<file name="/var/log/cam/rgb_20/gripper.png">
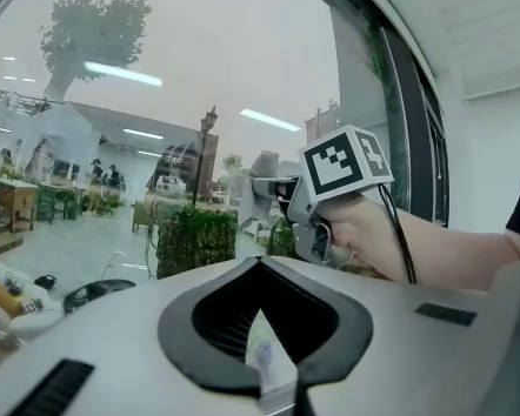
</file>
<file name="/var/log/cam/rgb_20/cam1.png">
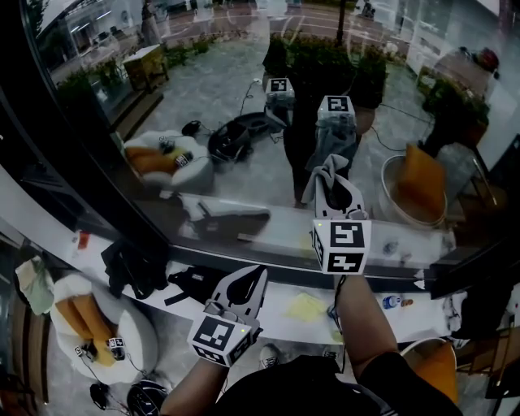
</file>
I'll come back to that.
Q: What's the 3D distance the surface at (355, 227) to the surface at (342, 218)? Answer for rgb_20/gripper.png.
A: 2 cm
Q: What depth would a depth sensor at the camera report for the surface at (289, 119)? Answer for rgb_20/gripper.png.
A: 59 cm
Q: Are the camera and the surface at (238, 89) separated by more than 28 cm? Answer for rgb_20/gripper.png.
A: Yep
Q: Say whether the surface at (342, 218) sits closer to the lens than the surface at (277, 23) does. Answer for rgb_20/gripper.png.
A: Yep
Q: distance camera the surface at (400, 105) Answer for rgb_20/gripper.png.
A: 75 cm
